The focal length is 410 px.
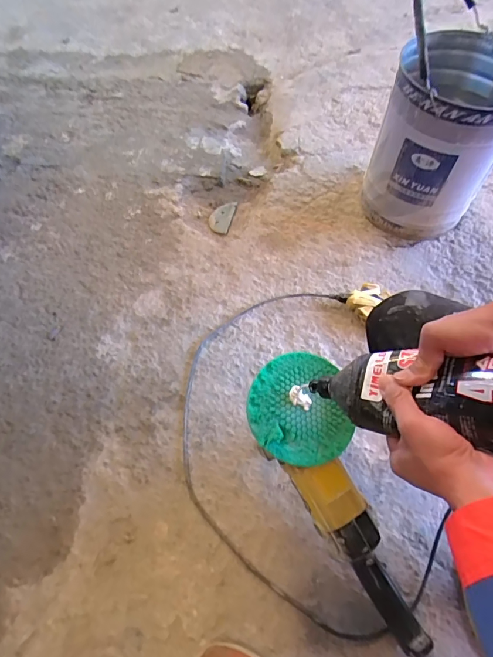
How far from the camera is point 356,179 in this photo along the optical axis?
1.156m

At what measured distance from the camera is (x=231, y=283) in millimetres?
960

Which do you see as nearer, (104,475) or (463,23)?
(104,475)

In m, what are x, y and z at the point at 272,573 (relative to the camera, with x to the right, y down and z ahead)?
(0.041, 0.398, 0.682)

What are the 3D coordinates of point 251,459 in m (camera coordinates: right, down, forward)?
(0.009, 0.244, 0.770)

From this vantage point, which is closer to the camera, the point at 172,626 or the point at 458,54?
the point at 172,626

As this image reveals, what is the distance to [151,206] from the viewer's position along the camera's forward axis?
3.560 ft

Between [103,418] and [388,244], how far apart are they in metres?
0.775

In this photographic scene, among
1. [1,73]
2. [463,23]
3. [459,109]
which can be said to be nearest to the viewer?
[459,109]

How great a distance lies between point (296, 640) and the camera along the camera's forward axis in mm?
639

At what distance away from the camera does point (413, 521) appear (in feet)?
2.371

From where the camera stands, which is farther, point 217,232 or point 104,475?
point 217,232

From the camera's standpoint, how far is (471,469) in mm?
356

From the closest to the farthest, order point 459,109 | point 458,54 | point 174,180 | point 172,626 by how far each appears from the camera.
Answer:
point 172,626 < point 459,109 < point 458,54 < point 174,180

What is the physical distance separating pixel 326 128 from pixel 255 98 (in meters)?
0.304

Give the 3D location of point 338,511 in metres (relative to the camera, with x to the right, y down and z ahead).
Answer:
(0.138, 0.275, 0.629)

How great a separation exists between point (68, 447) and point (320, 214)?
811 mm

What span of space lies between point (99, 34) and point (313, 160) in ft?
3.634

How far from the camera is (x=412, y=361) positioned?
448 mm

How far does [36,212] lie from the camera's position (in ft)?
3.557

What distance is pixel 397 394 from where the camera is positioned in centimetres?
42.0

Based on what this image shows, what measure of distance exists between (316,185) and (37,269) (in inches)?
30.26

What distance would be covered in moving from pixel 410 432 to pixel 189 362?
54.9 cm
